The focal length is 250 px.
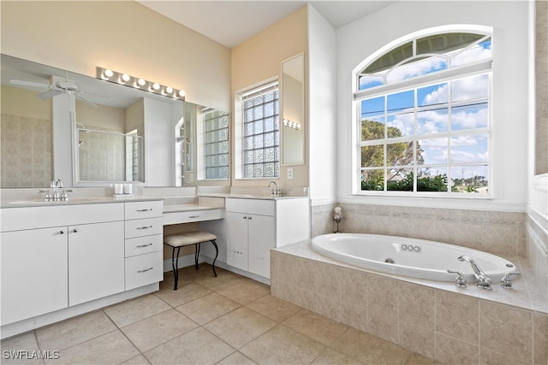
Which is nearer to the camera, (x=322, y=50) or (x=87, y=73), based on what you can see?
(x=87, y=73)

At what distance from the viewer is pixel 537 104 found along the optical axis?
165 centimetres

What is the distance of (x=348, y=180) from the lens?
3111mm

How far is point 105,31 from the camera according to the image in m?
2.57

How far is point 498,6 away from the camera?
219 cm

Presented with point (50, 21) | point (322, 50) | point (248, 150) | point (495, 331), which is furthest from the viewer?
point (248, 150)

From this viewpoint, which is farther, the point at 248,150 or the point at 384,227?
the point at 248,150

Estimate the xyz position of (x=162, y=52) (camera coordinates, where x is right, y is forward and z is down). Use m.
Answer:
(-1.32, 3.02, -1.54)

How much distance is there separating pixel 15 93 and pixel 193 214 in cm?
177

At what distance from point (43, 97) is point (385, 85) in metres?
3.36

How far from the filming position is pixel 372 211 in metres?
2.89

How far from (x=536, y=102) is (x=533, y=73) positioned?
0.25 m

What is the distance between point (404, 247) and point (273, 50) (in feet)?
8.81

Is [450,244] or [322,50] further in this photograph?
[322,50]

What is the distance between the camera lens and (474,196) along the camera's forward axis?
234cm

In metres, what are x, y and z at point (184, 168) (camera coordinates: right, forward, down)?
(-1.13, 3.22, -0.17)

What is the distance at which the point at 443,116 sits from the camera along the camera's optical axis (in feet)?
8.45

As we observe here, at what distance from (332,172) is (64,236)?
104 inches

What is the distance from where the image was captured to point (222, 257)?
9.81 feet

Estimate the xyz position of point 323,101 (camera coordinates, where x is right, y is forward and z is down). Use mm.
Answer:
(578, 2992, -955)

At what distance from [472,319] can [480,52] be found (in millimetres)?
2351

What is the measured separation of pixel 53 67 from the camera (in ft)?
7.44

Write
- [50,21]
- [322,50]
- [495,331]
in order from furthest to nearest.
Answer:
[322,50]
[50,21]
[495,331]
